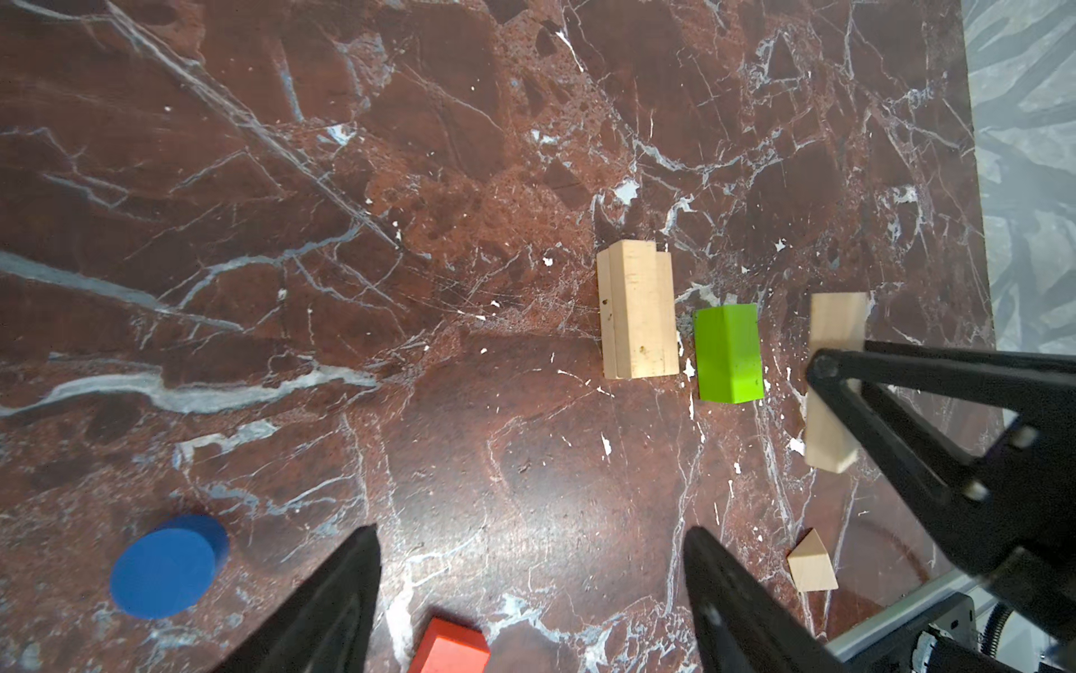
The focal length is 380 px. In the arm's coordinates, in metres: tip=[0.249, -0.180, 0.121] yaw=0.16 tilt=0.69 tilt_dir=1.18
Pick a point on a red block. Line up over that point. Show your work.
Red block: pixel (451, 646)
Spot straight below the gripper: (443, 462)
Error right in the image ≈ 0.004 m
Error up in the image ≈ -0.079 m
Image right, in the arm's axes = (cos(yaw), sin(yaw)) = (cos(0.16), sin(0.16)) = (0.987, 0.159)
Image up, in the arm's axes = (-sin(yaw), cos(yaw)) = (-0.159, 0.987)
Move = error right × image right + error up × image up = 0.004 × (0.987, 0.159) + (-0.079) × (-0.159, 0.987) = (0.017, -0.077) m
New position = tip + move = (0.249, -0.180) + (0.017, -0.077) = (0.266, -0.257) m
Length of the move = √(0.017² + (-0.077)²) = 0.079 m
Lined up before moving (within 0.02 m)? 0.079 ≥ 0.02, so no
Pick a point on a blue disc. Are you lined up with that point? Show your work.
Blue disc: pixel (166, 568)
Spot straight below the gripper: (443, 462)
Error right in the image ≈ -0.105 m
Error up in the image ≈ -0.026 m
Image right, in the arm's axes = (cos(yaw), sin(yaw)) = (cos(0.16), sin(0.16)) = (0.987, 0.159)
Image up, in the arm's axes = (-sin(yaw), cos(yaw)) = (-0.159, 0.987)
Move = error right × image right + error up × image up = -0.105 × (0.987, 0.159) + (-0.026) × (-0.159, 0.987) = (-0.100, -0.042) m
New position = tip + move = (0.249, -0.180) + (-0.100, -0.042) = (0.149, -0.222) m
Length of the move = √((-0.100)² + (-0.042)²) = 0.108 m
Lined up (within 0.02 m)? 0.108 ≥ 0.02, so no
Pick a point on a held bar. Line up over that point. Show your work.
Held bar: pixel (836, 323)
Spot straight below the gripper: (443, 462)
Error right in the image ≈ 0.155 m
Error up in the image ≈ 0.064 m
Image right, in the arm's axes = (cos(yaw), sin(yaw)) = (cos(0.16), sin(0.16)) = (0.987, 0.159)
Image up, in the arm's axes = (-sin(yaw), cos(yaw)) = (-0.159, 0.987)
Move = error right × image right + error up × image up = 0.155 × (0.987, 0.159) + 0.064 × (-0.159, 0.987) = (0.143, 0.088) m
New position = tip + move = (0.249, -0.180) + (0.143, 0.088) = (0.392, -0.092) m
Length of the move = √(0.143² + 0.088²) = 0.168 m
Lined up before moving (within 0.02 m)? 0.168 ≥ 0.02, so no
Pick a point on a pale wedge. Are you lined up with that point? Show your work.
Pale wedge: pixel (811, 562)
Spot straight below the gripper: (443, 462)
Error right in the image ≈ 0.283 m
Error up in the image ≈ -0.092 m
Image right, in the arm's axes = (cos(yaw), sin(yaw)) = (cos(0.16), sin(0.16)) = (0.987, 0.159)
Image up, in the arm's axes = (-sin(yaw), cos(yaw)) = (-0.159, 0.987)
Move = error right × image right + error up × image up = 0.283 × (0.987, 0.159) + (-0.092) × (-0.159, 0.987) = (0.294, -0.046) m
New position = tip + move = (0.249, -0.180) + (0.294, -0.046) = (0.543, -0.226) m
Length of the move = √(0.294² + (-0.046)²) = 0.298 m
Lined up (within 0.02 m)? 0.298 ≥ 0.02, so no
